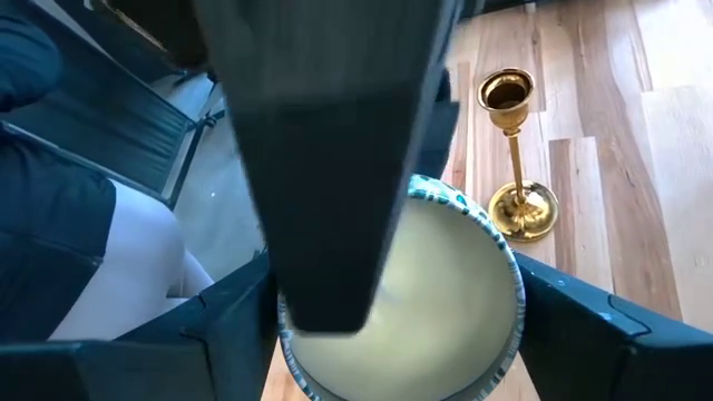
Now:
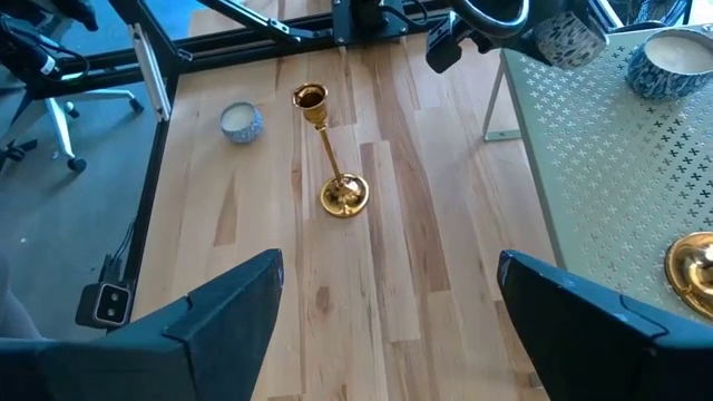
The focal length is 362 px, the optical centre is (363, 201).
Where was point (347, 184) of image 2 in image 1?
[528, 197]
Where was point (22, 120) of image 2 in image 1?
[215, 95]
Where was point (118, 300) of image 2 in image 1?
hidden
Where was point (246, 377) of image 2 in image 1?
on the gripper
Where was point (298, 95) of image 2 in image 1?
[486, 87]
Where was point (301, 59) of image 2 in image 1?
[471, 25]
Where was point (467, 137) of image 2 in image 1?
out of view
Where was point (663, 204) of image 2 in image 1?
out of view
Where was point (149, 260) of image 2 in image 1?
hidden
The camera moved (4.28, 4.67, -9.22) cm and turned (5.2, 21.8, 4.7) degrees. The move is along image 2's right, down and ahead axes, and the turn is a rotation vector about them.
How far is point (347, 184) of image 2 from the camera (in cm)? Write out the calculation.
Match in image 1: (528, 197)
Lens distortion: small
With the camera's turn undone = (528, 197) rotated by (-5.2, -21.8, -4.7) degrees = (381, 222)
Disparity in y = 222 - 184 = 38 px
Pixels from centre = 222 - 201 = 21 px
Depth = (focal length * move down - pixels from centre * move ahead) / disparity = (362 * 4.67 - 21 * (-9.22)) / 38 = (1690.54 - (-193.62)) / 38 = 1884.16 / 38 = 49.6 cm
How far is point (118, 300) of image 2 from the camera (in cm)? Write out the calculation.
Match in image 1: hidden, so can't triangulate
Estimated depth: about 44.4 cm
